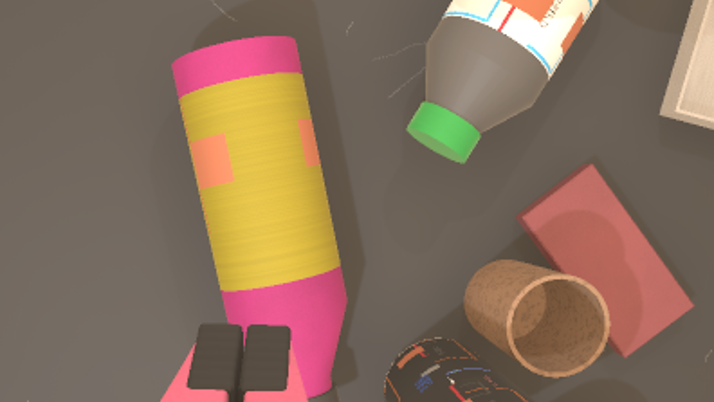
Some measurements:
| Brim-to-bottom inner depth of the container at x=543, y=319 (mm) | 63 |
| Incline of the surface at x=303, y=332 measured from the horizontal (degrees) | 27 |
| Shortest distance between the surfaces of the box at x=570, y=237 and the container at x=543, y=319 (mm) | 7 |
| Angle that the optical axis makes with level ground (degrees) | 84 |
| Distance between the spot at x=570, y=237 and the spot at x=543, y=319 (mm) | 42 |
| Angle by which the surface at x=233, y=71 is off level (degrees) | 2 |
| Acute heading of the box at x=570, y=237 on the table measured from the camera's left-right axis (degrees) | 52 |
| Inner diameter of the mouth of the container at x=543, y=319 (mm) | 38 |
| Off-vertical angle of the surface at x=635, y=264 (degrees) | 90 |
